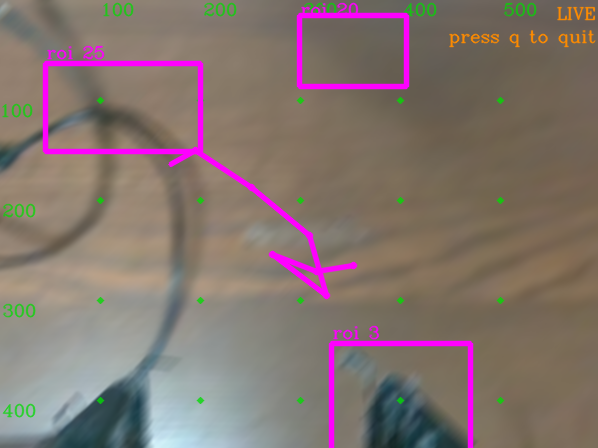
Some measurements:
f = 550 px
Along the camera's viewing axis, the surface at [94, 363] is 14.2 inches out.
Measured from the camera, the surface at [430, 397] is 14.7 inches away.
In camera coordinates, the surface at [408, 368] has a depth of 14.8 inches.
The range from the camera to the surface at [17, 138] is 14.9 inches.
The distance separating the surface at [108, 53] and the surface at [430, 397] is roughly 13.0 inches.
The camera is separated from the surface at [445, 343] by 15.0 inches.
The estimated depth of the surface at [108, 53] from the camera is 15.4 inches.
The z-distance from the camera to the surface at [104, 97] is 15.3 inches.
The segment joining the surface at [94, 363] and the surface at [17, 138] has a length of 6.7 inches.
